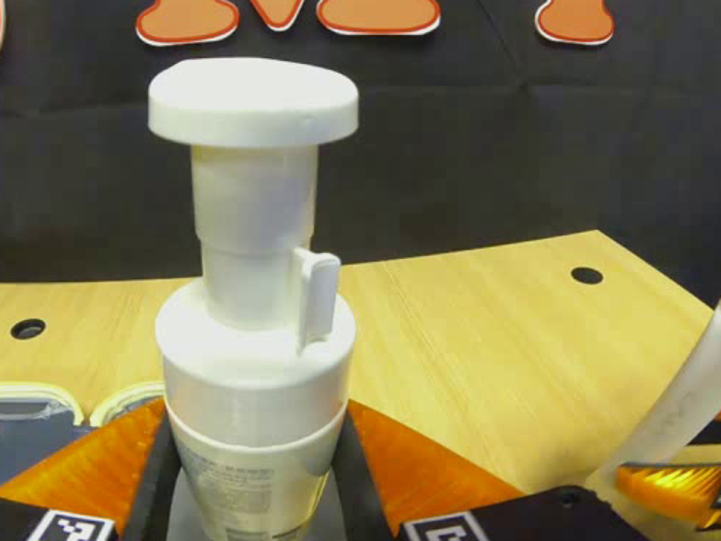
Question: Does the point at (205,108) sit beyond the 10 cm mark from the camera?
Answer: No.

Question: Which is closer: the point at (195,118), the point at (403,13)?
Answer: point at (195,118)

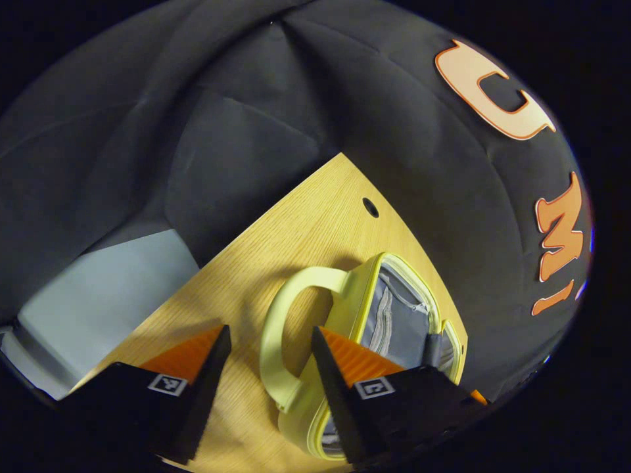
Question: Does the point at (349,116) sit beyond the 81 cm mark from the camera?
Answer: No.

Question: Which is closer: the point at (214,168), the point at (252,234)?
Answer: point at (252,234)

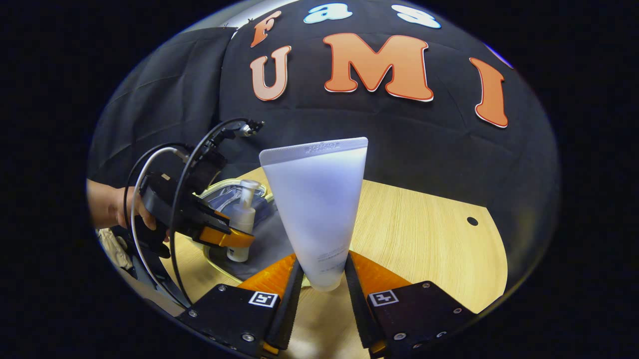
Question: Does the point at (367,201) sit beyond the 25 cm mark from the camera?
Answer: Yes.

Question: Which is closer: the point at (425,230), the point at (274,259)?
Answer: point at (274,259)

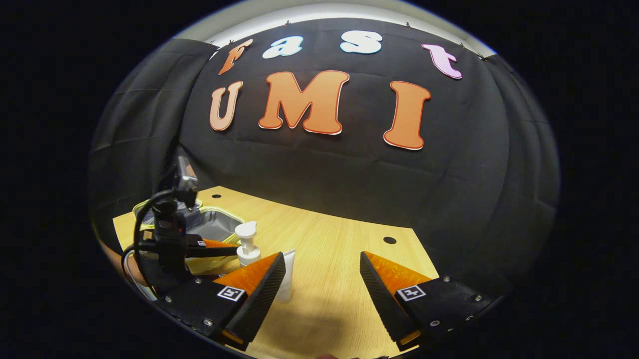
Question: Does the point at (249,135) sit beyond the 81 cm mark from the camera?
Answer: No.

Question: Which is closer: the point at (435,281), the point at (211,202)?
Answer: point at (435,281)

